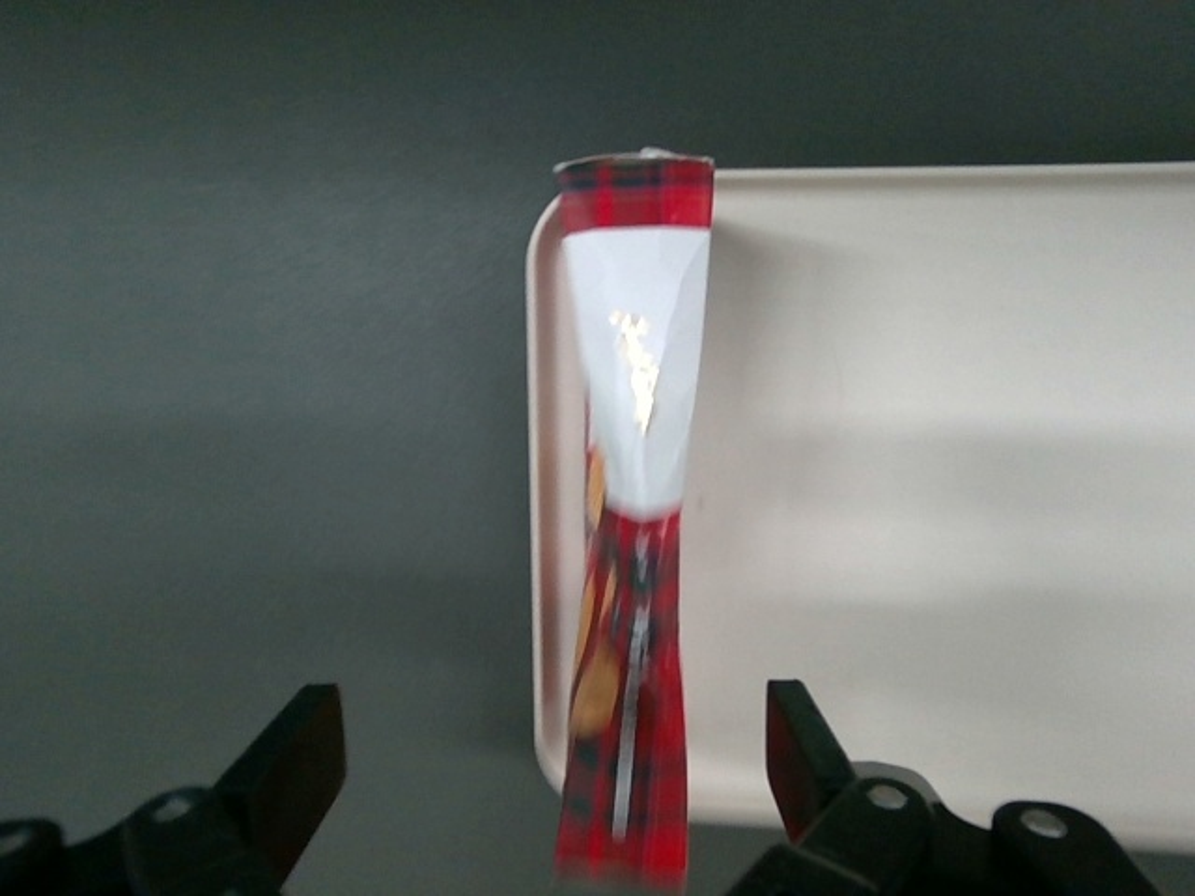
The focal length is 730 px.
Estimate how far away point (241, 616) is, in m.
0.34
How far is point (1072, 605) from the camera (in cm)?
29.5
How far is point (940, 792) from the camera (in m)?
0.31
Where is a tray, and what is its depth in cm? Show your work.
Pixel: (940, 531)
Edges: (938, 170), (938, 788)
Apparent size = 788 − 170 = 618 px
Physical size ≈ 25.6 cm
Depth = focal length × physical size / apparent size = 730 × 25.6 / 618 = 30.2 cm
